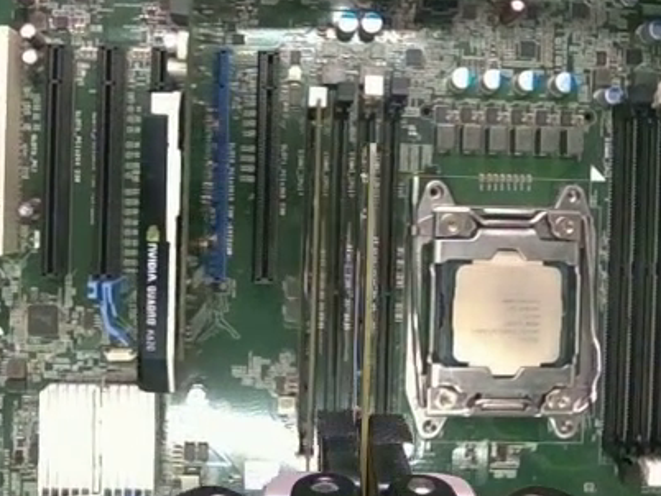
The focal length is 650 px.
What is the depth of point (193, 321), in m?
0.256
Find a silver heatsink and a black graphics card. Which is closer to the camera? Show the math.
Silver heatsink: pixel (92, 437), depth ≈ 24.7 cm
Black graphics card: pixel (160, 234), depth ≈ 18.8 cm
Compare the depths: 18.8 < 24.7
Closer: black graphics card
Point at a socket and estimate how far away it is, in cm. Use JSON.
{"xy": [505, 314], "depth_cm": 25.6}
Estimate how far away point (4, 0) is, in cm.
25.3
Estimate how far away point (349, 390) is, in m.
0.258
